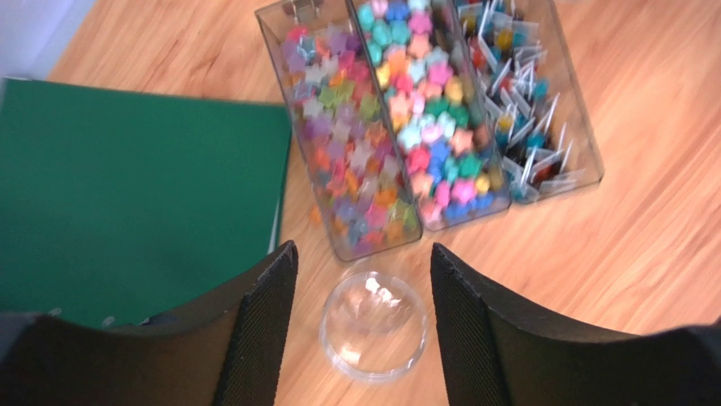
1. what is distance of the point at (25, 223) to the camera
35.5 cm from the camera.
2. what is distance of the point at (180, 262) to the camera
33.3 cm from the camera.
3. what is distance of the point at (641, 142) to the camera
35.5 cm from the camera.
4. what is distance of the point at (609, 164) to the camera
35.8 cm from the camera.
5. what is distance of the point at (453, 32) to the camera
31.5 cm from the camera.
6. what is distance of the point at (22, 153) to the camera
37.0 cm from the camera.
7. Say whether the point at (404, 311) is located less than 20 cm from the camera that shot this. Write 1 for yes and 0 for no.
0
